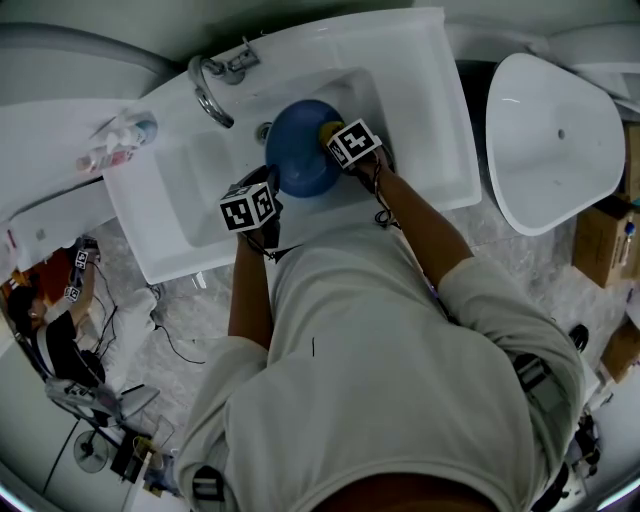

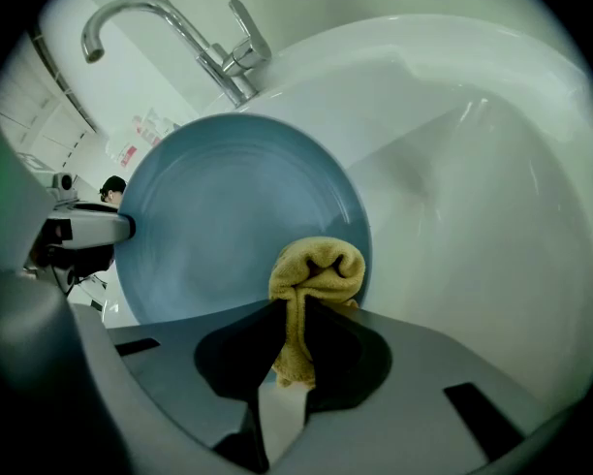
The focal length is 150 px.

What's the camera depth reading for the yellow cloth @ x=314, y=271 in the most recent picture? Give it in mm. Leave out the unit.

85

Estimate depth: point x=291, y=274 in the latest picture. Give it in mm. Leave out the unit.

81

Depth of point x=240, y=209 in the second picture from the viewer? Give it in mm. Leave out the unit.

120

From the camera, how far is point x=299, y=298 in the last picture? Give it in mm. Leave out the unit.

80

